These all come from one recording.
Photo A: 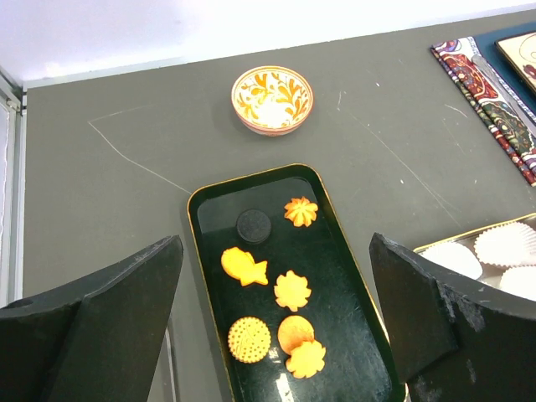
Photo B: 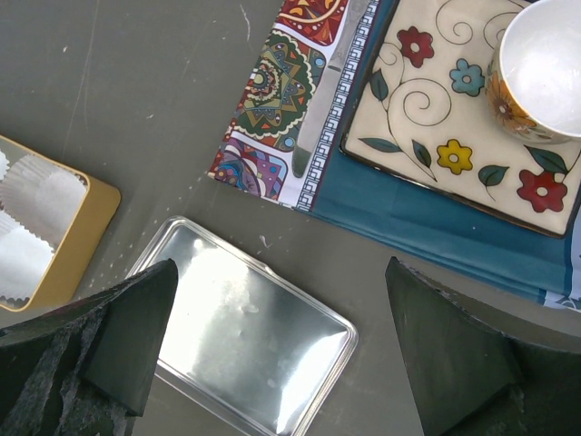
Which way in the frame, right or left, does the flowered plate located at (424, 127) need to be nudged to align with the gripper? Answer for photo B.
left
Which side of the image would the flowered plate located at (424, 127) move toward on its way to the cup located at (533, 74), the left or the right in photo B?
right
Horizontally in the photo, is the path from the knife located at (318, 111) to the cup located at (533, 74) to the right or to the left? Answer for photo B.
right
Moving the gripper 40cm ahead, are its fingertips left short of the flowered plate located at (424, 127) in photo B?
no
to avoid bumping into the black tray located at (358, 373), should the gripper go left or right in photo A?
left
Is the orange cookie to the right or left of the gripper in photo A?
right
